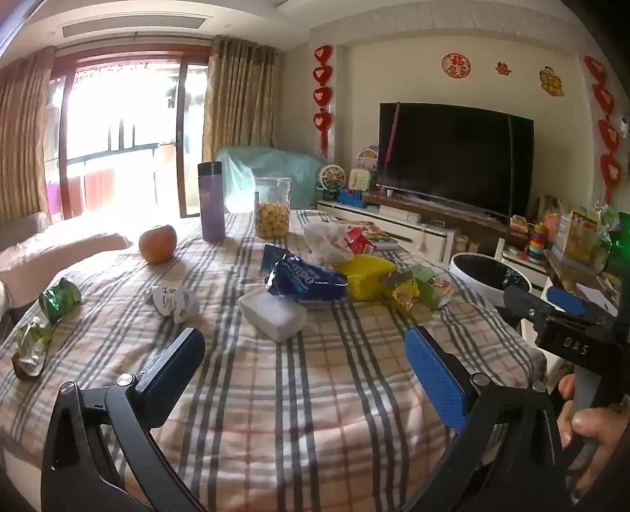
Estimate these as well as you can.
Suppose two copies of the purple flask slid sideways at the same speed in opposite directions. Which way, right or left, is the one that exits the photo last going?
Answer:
Right.
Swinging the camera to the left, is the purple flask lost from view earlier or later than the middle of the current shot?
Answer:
Later.
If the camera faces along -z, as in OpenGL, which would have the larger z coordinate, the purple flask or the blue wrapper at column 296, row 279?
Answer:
The blue wrapper.
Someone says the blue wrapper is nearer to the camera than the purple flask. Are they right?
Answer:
Yes.
